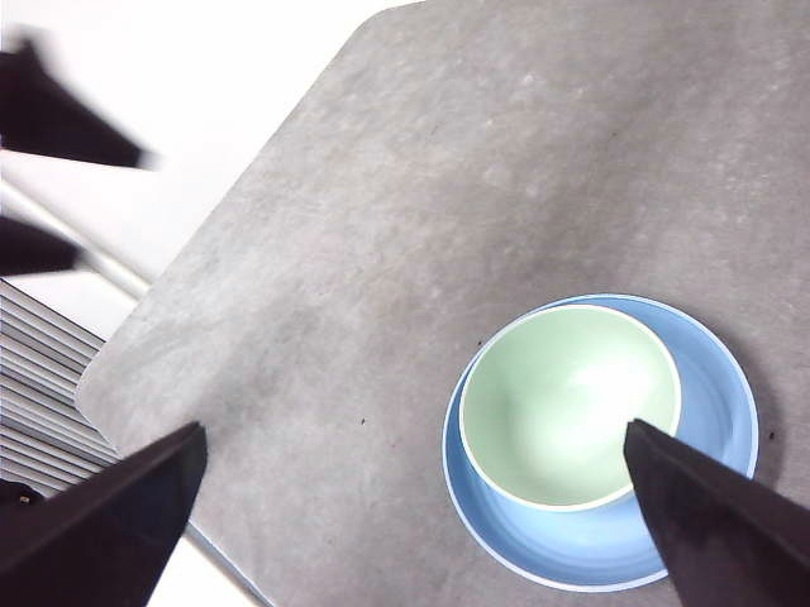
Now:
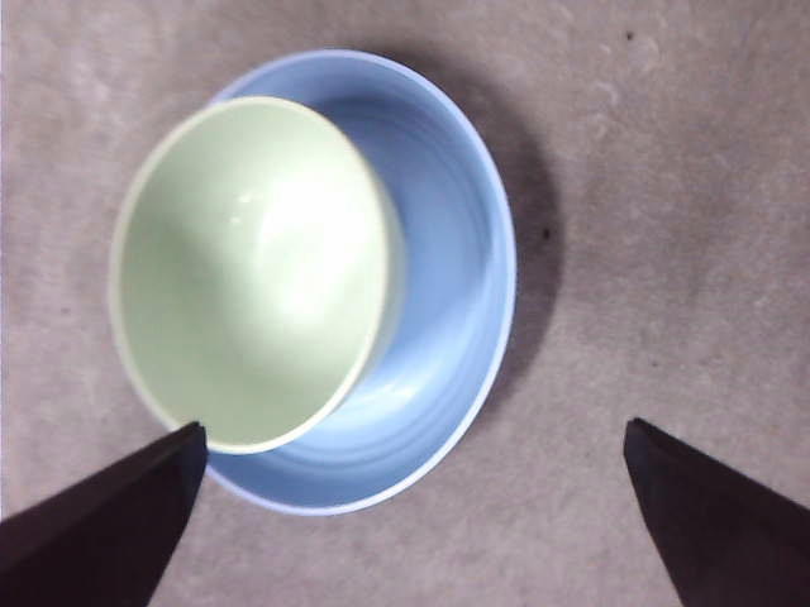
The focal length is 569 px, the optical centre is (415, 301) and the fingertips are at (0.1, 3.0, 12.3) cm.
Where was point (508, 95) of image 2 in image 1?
[748, 346]
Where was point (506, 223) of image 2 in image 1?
[754, 411]
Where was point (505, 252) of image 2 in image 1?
[749, 431]
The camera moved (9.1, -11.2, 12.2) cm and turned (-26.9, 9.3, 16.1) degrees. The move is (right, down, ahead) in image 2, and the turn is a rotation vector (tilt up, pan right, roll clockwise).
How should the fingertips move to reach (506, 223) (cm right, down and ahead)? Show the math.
In image 1: (754, 411)
Lens distortion: small
With the camera's turn undone = (754, 411) rotated by (26.9, -9.3, -16.1) degrees = (633, 58)
Shift in y = 58 - 223 = -165 px
Pixels from centre = 58 - 301 = -243 px
Depth = (focal length * move down - pixels from centre * move ahead) / shift = (569 * (-11.2) - (-243) * 12.2) / (-165) = (-6372.8 - (-2964.6)) / (-165) = -3408.2 / (-165) = 20.7 cm
Right of the camera = (x - centre x) * depth / focal length = (506 - 415) * 20.7 / 569 = 3.3 cm
Down from the camera = (y - centre y) * depth / focal length = (223 - 301) * 20.7 / 569 = -2.8 cm
Offset = (right, down, depth) - fingertips = (3.3, -2.8, 20.7) - (0.1, 3.0, 12.3) = (3.2, -5.8, 8.4) cm
Is that point where the fingertips would close? no
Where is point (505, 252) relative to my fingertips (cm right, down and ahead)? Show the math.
In image 1: (749, 431)
Lens distortion: small
With the camera's turn undone = (749, 431) rotated by (26.9, -9.3, -16.1) degrees = (629, 79)
Shift in y = 79 - 252 = -173 px
Pixels from centre = 79 - 301 = -222 px
Depth = (focal length * move down - pixels from centre * move ahead) / shift = (569 * (-11.2) - (-222) * 12.2) / (-173) = (-6372.8 - (-2708.4)) / (-173) = -3664.4 / (-173) = 21.2 cm
Right of the camera = (x - centre x) * depth / focal length = (505 - 415) * 21.2 / 569 = 3.4 cm
Down from the camera = (y - centre y) * depth / focal length = (252 - 301) * 21.2 / 569 = -1.8 cm
Offset = (right, down, depth) - fingertips = (3.4, -1.8, 21.2) - (0.1, 3.0, 12.3) = (3.3, -4.8, 8.9) cm
Is that point where the fingertips would close? no
